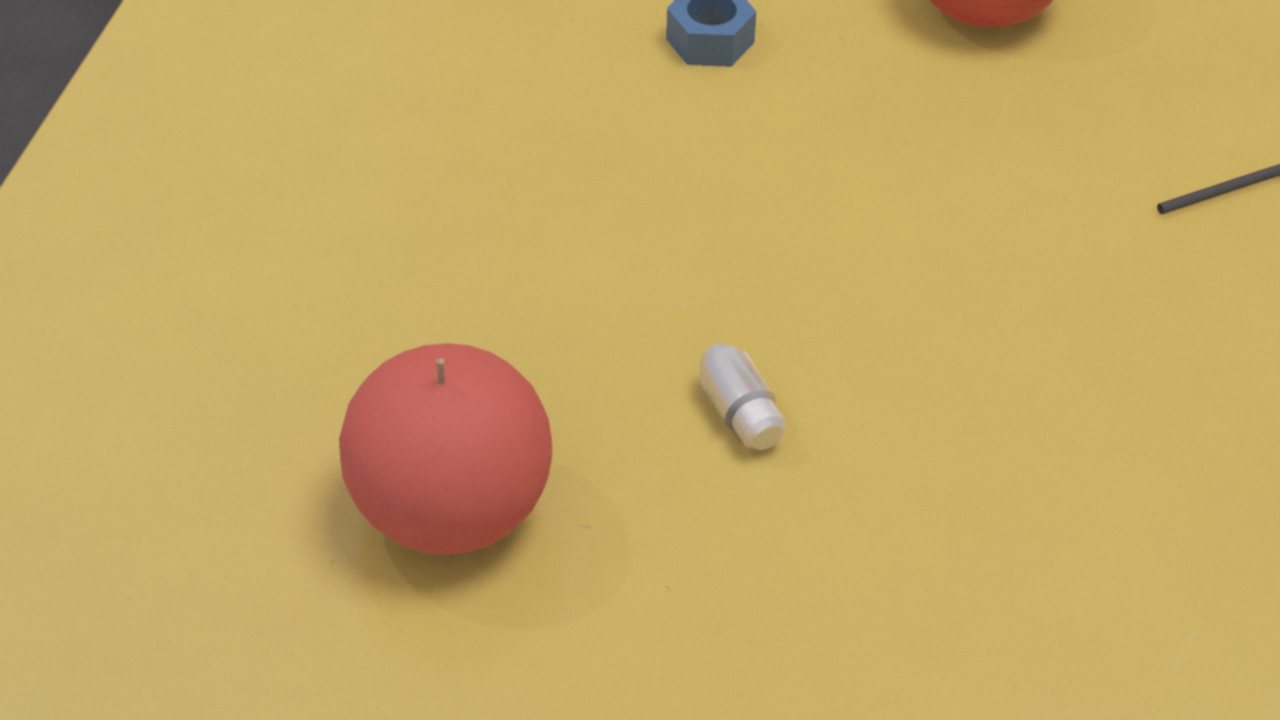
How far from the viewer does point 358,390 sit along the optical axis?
0.759 metres

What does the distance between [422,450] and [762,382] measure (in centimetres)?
13.7

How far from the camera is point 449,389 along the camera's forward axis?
2.434ft

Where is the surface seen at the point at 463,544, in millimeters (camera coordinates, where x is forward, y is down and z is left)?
(753, 60, 57)

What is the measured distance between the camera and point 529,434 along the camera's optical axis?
0.748 meters

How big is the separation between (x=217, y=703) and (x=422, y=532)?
8.4cm

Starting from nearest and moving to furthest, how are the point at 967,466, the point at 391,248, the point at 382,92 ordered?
the point at 967,466, the point at 391,248, the point at 382,92

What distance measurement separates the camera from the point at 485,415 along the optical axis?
2.427ft

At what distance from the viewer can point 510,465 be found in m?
0.742

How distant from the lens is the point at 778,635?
75.8 centimetres

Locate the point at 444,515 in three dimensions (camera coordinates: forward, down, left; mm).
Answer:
(739, 50, 62)

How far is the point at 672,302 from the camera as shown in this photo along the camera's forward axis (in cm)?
86.0

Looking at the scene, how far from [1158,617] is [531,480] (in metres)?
0.213

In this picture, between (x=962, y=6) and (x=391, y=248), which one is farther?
(x=962, y=6)

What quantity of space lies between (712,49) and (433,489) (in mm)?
286

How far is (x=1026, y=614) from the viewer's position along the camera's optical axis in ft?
2.512
